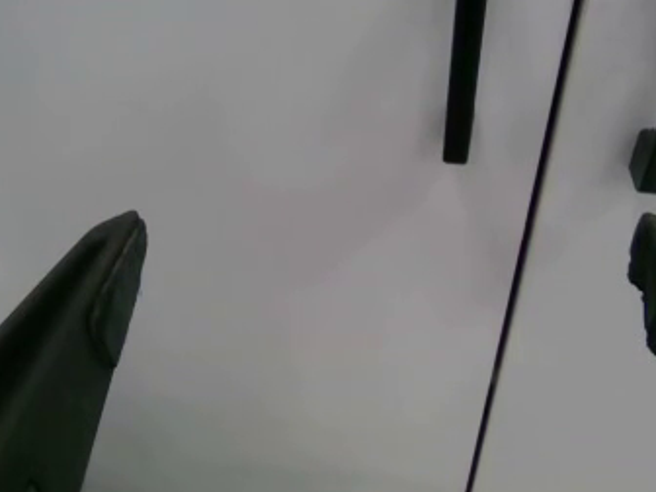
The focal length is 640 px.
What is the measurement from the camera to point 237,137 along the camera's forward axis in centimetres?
30.8

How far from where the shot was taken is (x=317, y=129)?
29.6cm

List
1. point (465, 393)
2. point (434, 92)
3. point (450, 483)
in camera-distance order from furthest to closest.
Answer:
point (450, 483)
point (465, 393)
point (434, 92)

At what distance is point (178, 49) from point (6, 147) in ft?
0.408

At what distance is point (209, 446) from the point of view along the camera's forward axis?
19.51 inches

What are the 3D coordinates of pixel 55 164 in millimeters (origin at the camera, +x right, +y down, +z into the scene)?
(-144, -43, 344)

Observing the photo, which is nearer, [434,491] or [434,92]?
[434,92]

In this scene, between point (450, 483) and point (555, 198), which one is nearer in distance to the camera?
point (555, 198)

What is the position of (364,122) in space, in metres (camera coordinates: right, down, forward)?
(0.017, -0.056, 0.289)

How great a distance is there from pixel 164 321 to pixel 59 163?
119mm

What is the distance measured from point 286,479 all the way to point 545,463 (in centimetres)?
20.0

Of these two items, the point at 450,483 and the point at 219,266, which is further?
the point at 450,483

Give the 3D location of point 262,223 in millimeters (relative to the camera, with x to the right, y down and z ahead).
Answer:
(-34, -12, 340)

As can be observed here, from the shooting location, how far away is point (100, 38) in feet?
0.949

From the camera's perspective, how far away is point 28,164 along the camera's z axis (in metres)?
0.348

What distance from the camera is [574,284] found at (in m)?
0.324

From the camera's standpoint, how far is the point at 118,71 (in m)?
0.298

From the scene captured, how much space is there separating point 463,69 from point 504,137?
0.167ft

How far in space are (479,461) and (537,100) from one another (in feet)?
0.908

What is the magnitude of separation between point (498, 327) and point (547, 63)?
15.5 centimetres

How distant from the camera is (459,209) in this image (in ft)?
1.013

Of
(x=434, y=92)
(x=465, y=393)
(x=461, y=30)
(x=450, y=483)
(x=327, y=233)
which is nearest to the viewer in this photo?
(x=461, y=30)

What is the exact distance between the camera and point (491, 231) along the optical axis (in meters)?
0.313
